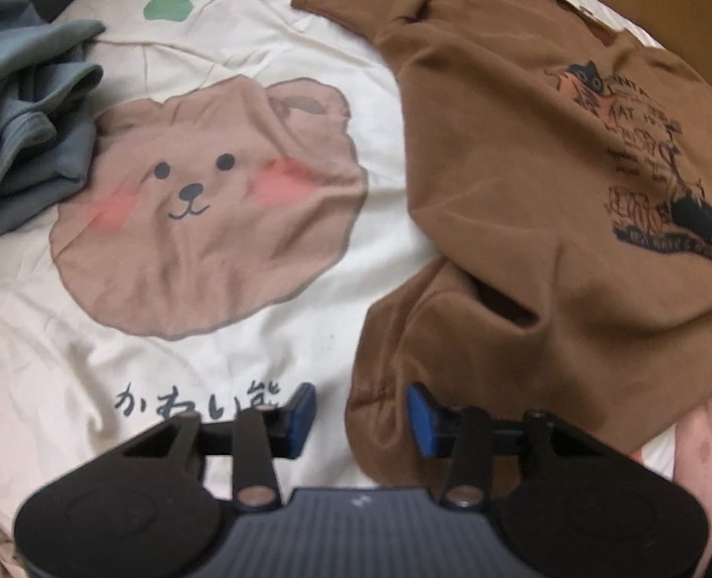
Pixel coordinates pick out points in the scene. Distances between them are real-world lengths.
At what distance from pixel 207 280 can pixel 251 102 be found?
0.394ft

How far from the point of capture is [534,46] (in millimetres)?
250

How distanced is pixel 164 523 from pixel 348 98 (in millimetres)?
248

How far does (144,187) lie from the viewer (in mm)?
187

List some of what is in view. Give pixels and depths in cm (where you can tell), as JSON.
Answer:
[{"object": "cream sheet", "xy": [53, 334]}, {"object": "brown T-shirt", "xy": [533, 199], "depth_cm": 20.0}, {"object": "grey-blue garment", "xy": [29, 113]}]

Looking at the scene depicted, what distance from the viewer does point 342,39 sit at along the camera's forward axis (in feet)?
0.792

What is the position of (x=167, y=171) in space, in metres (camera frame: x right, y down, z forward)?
(-0.114, -0.072, 0.191)

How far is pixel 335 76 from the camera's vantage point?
0.228 metres

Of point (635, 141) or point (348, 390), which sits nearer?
point (348, 390)

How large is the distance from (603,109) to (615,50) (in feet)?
0.572

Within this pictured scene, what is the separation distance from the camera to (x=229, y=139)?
19.8cm

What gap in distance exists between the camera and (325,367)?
0.175m

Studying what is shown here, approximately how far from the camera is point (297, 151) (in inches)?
7.72

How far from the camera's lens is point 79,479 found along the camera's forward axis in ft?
0.168

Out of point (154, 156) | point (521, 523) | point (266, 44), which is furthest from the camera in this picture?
point (266, 44)

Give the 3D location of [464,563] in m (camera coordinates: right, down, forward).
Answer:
(0.016, 0.040, 0.041)

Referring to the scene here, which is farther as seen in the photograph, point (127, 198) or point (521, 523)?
point (127, 198)

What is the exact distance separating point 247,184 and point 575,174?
21.5 cm
